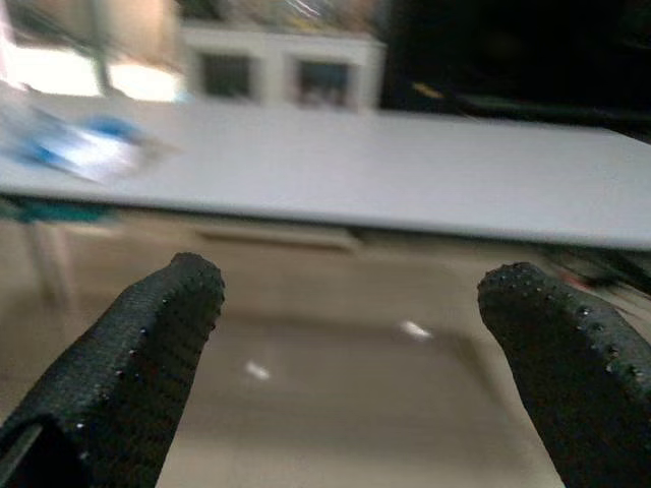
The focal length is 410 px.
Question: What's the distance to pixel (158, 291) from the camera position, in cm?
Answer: 7.5

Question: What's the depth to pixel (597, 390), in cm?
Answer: 6.5

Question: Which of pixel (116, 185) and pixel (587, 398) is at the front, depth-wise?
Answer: pixel (587, 398)

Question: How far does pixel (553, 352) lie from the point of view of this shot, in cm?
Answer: 7.7

